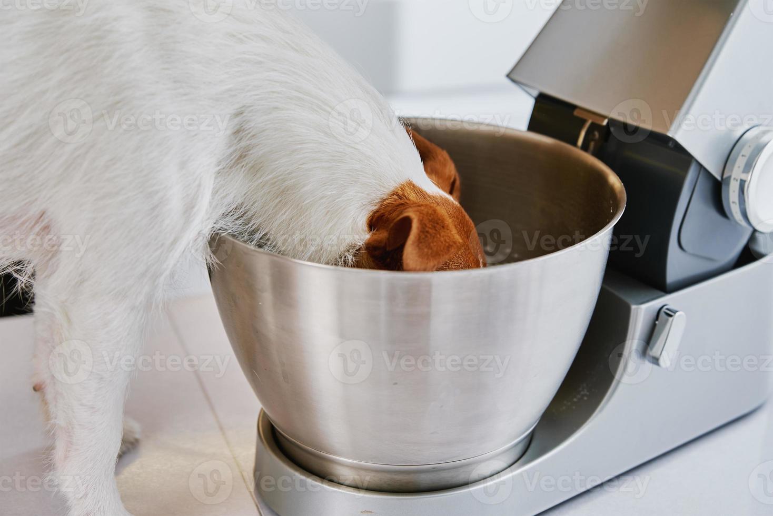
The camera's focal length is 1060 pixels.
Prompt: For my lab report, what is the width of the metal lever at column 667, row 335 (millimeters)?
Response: It measures about 17 mm.

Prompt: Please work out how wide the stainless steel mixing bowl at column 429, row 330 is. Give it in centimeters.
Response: Maybe 22.7 cm.

